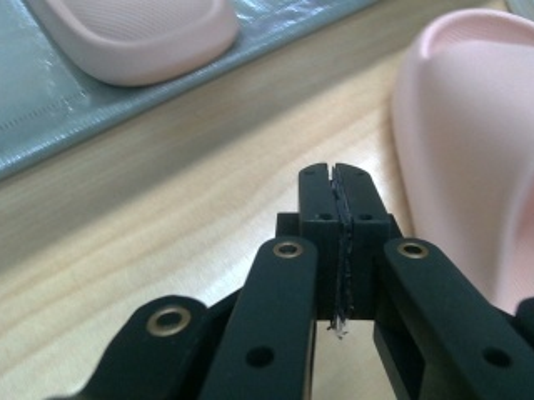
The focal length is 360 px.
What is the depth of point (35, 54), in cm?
20.3
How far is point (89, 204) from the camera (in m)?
0.162
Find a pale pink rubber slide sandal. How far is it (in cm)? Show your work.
Pixel: (136, 42)
Edge pixels: (57, 43), (231, 43)
Size in pixels = 231 - 57 = 174 px
True size ~ 8.6 cm
Distance = focal length * true size / size in pixels = 360 * 8.6 / 174 = 17.8 cm
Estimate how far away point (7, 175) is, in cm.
16.4
